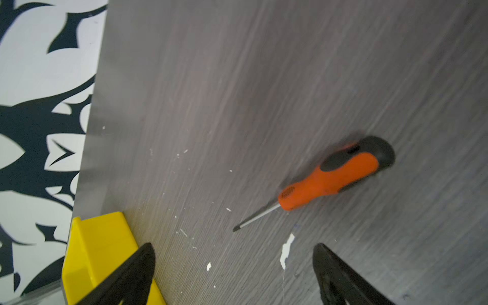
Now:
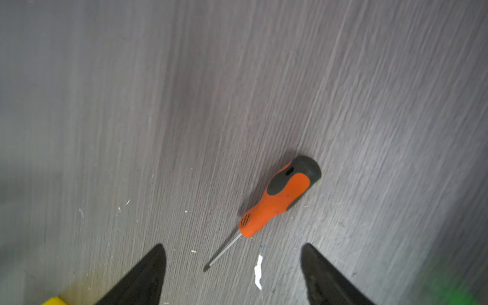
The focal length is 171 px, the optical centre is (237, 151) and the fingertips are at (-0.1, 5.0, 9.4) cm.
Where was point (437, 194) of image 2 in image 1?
out of view
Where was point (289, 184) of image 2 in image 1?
[350, 163]
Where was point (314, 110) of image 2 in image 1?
[403, 88]
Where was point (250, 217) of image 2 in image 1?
[294, 190]
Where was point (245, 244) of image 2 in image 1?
[279, 218]
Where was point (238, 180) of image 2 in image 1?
[289, 152]
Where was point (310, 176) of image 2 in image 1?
[380, 160]
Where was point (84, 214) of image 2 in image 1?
[153, 153]
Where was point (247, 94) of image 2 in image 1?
[322, 63]
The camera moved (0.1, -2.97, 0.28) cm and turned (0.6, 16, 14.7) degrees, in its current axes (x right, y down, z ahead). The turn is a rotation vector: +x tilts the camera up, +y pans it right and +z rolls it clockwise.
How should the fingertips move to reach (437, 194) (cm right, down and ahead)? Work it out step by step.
In image 1: out of view, so can't triangulate
Depth by eye: about 11.7 cm
Right of the camera = (x - centre x) * depth / focal length = (437 - 237) * 11.7 / 171 = 13.7 cm
Down from the camera = (y - centre y) * depth / focal length = (194 - 151) * 11.7 / 171 = 2.9 cm
Offset = (right, down, depth) - fingertips = (13.7, 2.9, 11.7) - (-0.1, 5.0, 9.4) = (13.8, -2.1, 2.3) cm
Would the fingertips close on that exact spot? no
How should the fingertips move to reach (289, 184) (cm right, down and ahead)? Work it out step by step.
In image 1: (350, 163)
Lens distortion: small
With the camera's turn undone = (350, 163) rotated by (-0.6, -16, -14.7) degrees = (291, 143)
Shift in y = 143 - 184 = -41 px
Pixels from centre = 143 - 151 = -8 px
Depth = (focal length * move down - pixels from centre * move ahead) / shift = (171 * (-2.97) - (-8) * 0.28) / (-41) = (-507.87 - (-2.24)) / (-41) = -505.63 / (-41) = 12.3 cm
Right of the camera: about 3.7 cm
Down from the camera: about 2.2 cm
Offset = (right, down, depth) - fingertips = (3.7, 2.2, 12.3) - (-0.1, 5.0, 9.4) = (3.8, -2.8, 2.9) cm
Would the fingertips close on that exact spot? no
